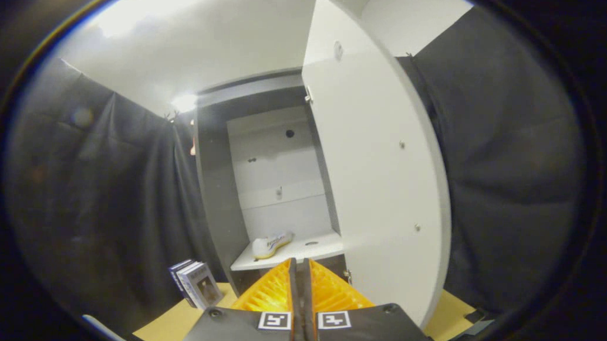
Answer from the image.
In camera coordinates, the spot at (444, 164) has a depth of 833 mm.
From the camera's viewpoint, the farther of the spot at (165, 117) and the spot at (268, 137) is the spot at (165, 117).
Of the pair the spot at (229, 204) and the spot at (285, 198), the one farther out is the spot at (285, 198).
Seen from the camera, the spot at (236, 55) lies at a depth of 1014 mm.
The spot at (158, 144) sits 945 mm from the camera.
